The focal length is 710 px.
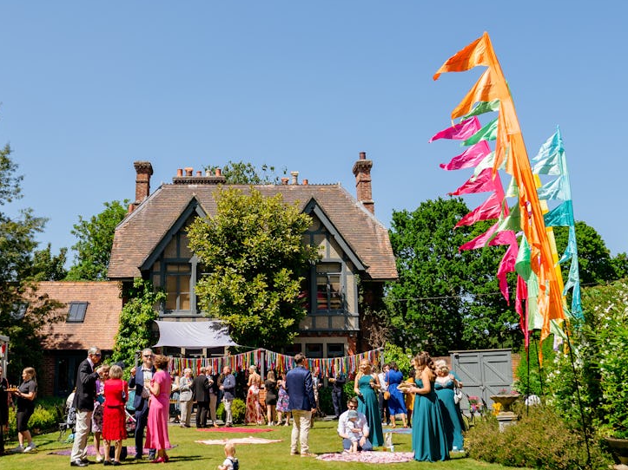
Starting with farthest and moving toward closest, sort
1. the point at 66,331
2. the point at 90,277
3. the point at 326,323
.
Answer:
the point at 90,277
the point at 66,331
the point at 326,323

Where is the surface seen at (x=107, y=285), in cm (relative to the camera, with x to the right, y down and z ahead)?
(-1196, 295, 3984)

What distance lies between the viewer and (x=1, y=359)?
1604 centimetres

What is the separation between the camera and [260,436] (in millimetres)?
17122

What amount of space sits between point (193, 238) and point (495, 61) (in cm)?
1663

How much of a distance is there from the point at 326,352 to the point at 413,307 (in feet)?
49.3

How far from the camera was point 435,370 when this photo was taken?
1372 centimetres

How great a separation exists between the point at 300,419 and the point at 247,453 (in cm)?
139

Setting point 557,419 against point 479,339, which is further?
point 479,339

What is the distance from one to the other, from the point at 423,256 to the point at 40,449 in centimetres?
3194

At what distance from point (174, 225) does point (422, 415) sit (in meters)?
18.6

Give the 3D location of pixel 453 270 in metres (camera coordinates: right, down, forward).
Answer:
(8.12, 2.13, 42.55)

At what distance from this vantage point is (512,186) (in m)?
12.4

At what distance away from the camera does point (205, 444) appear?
1522 cm

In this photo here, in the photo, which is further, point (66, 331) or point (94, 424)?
point (66, 331)

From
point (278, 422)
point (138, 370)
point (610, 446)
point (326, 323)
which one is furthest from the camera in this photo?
point (326, 323)

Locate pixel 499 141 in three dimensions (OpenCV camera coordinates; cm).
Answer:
(315, -160, 1257)

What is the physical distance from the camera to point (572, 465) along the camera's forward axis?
10.8m

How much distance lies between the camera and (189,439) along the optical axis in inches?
656

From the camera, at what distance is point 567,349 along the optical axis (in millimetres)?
11580

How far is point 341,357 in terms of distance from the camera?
2690 centimetres

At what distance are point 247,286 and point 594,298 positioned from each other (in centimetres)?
1490

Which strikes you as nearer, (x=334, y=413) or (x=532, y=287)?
(x=532, y=287)
